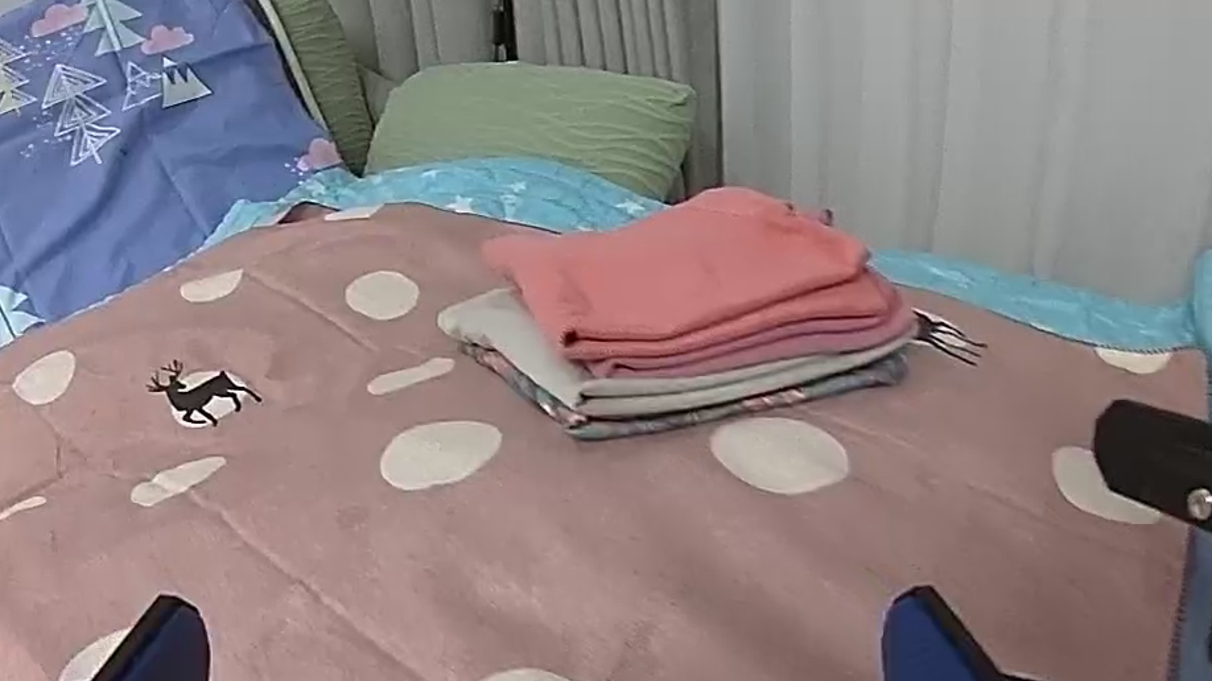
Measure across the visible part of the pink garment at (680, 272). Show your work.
Physical size: about 20.3 cm
Edges: (521, 299), (861, 243)
Apparent size = sqrt((861 - 521)^2 + (299 - 243)^2) = 345 px
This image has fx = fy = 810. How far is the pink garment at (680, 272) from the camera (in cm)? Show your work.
Distance = focal length * physical size / apparent size = 810 * 20.3 / 345 = 47.7 cm
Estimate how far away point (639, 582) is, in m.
0.31
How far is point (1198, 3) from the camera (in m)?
0.56
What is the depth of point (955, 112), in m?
0.82
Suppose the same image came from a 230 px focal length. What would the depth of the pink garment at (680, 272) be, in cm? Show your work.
Distance = focal length * physical size / apparent size = 230 * 20.3 / 345 = 13.5 cm
